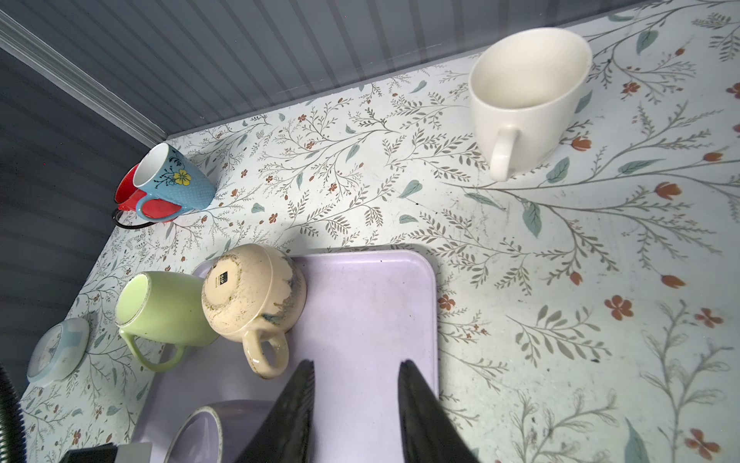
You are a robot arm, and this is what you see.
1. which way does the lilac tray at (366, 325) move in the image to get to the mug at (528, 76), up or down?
up
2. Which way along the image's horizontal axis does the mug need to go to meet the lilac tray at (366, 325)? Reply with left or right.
left
